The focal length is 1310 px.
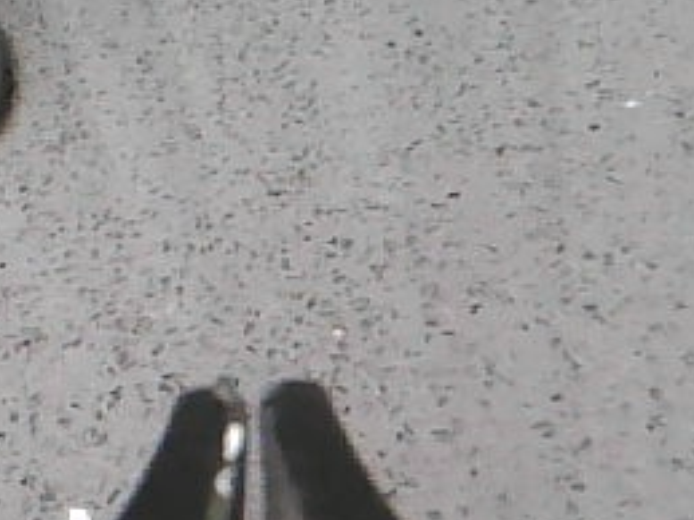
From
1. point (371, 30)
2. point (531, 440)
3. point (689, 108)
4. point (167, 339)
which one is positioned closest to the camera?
point (531, 440)

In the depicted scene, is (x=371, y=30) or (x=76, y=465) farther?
(x=371, y=30)

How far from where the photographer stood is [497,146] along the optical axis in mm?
289

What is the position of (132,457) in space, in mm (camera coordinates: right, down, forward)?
(-40, 36, 246)

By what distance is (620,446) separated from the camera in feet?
0.769

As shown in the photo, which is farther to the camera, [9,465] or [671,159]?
[671,159]

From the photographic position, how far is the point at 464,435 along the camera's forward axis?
0.786 ft

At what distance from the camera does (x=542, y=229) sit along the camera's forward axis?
270mm

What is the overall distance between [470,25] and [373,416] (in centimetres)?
11.5

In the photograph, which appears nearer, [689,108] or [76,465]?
[76,465]

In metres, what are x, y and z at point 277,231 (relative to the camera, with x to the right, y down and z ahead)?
(-0.015, -0.006, 0.280)

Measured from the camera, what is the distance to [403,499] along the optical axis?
0.765 feet

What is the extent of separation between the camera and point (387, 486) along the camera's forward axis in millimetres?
235

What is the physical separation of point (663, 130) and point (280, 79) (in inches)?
3.54

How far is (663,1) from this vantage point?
314 mm

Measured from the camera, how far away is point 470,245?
0.270m

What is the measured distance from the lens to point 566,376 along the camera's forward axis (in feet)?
0.806

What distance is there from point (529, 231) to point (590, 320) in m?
0.026

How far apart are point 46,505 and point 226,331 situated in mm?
48

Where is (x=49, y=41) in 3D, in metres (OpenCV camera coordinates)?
(-0.078, -0.057, 0.338)

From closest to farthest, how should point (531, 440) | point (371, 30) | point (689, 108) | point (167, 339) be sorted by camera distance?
1. point (531, 440)
2. point (167, 339)
3. point (689, 108)
4. point (371, 30)

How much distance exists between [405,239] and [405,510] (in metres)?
0.063

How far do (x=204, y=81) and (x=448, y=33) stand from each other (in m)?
0.061
